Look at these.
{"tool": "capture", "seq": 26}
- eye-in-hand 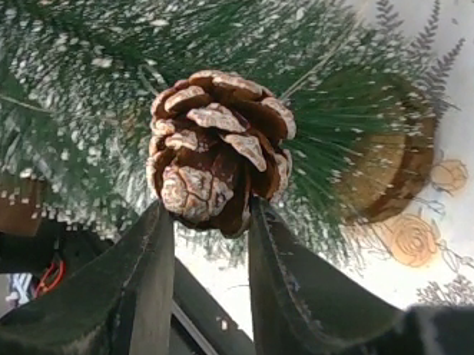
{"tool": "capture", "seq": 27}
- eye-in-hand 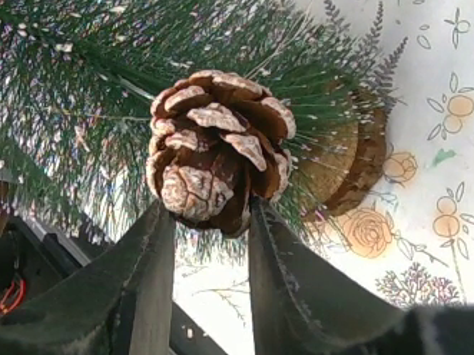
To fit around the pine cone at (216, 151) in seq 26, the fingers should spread 3.5 cm.
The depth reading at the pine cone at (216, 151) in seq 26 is 13.2 cm.
